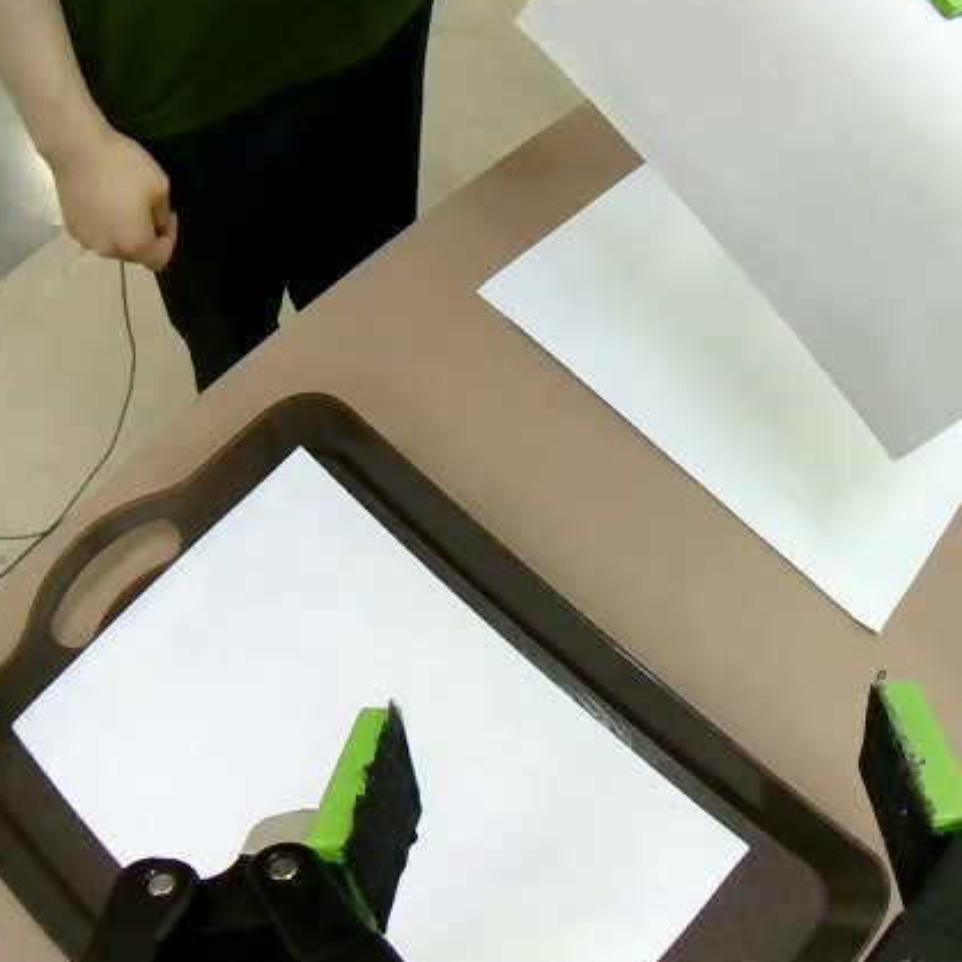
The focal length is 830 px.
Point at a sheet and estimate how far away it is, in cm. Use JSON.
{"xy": [627, 295], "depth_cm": 48.7}
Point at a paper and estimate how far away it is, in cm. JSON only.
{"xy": [908, 175], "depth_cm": 31.4}
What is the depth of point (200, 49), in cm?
47.3
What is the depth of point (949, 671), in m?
0.427
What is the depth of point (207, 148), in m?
0.557
